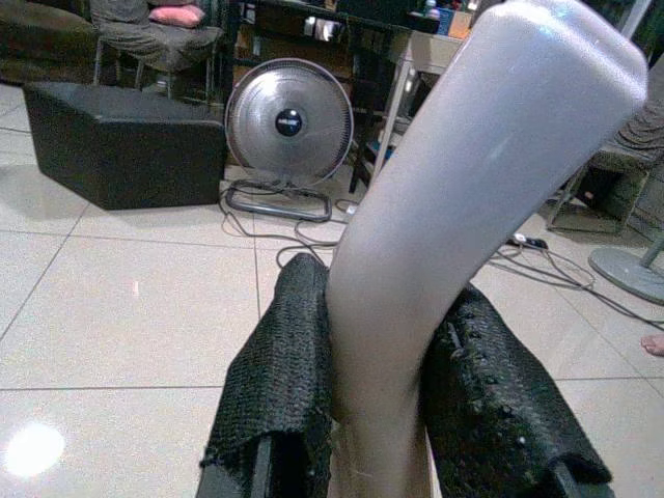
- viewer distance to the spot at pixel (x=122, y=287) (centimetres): 99.1
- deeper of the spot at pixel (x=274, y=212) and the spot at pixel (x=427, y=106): spot at pixel (x=274, y=212)
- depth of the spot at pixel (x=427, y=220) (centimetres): 6.4
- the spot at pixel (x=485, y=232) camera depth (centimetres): 6.5
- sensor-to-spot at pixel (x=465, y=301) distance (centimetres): 6.7
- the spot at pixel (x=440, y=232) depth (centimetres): 6.4
